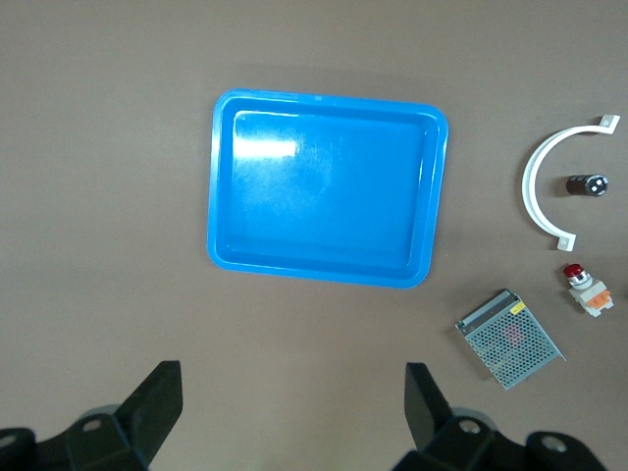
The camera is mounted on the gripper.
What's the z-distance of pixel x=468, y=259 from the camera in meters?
0.587 meters

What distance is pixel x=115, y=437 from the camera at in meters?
0.099 meters

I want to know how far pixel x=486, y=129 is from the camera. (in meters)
0.553 meters

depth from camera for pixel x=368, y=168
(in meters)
0.571 meters

